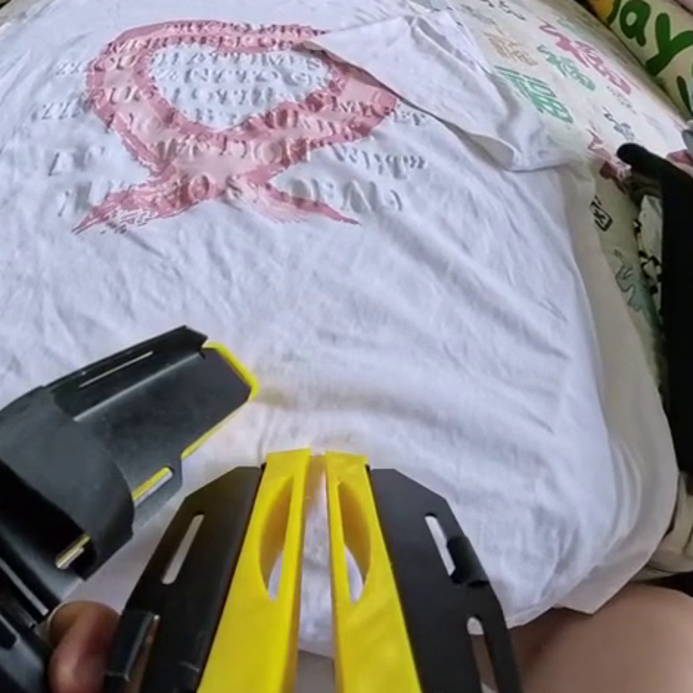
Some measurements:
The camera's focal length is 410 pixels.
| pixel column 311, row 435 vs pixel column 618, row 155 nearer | pixel column 311, row 435 |
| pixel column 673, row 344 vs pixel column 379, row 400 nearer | pixel column 379, row 400 |
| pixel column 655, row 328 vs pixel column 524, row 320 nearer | pixel column 524, row 320 |
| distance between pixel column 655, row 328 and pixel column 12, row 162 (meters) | 0.512 |
